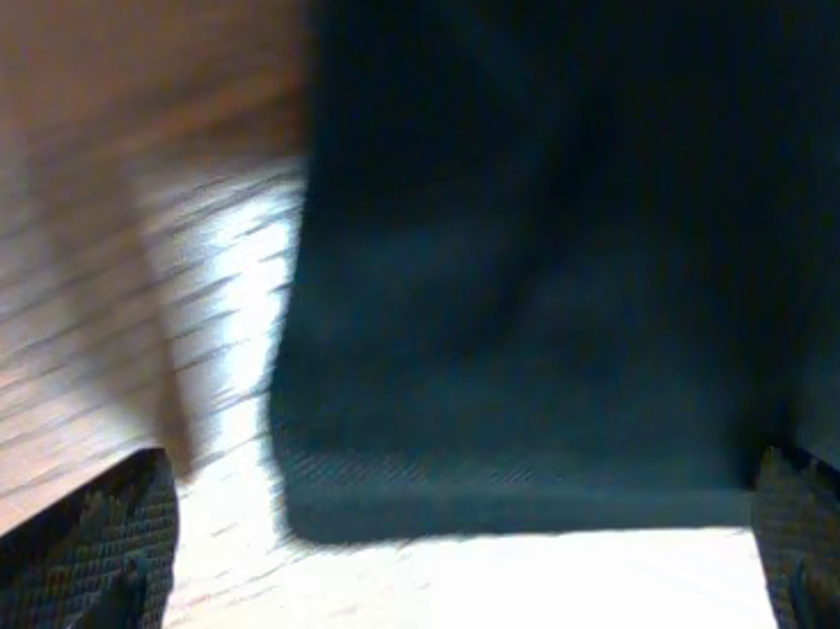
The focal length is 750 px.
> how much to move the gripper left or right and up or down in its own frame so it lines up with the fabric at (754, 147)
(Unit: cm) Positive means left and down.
-3.2, -4.6
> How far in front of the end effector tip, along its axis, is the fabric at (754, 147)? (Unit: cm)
0.6
